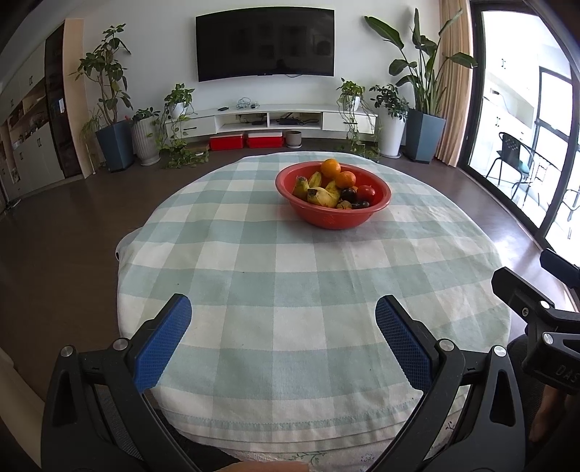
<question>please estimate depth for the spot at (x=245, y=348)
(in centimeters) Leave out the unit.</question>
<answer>19.9</answer>
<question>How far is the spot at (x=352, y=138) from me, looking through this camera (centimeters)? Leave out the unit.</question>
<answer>190.1</answer>
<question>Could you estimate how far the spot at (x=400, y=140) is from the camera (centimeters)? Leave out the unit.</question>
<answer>191.3</answer>
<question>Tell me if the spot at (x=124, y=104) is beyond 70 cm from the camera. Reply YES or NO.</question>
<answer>YES.</answer>
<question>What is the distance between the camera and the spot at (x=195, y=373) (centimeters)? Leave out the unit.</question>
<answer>17.2</answer>
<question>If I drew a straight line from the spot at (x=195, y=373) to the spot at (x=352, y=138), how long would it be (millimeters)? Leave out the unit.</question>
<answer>2138</answer>
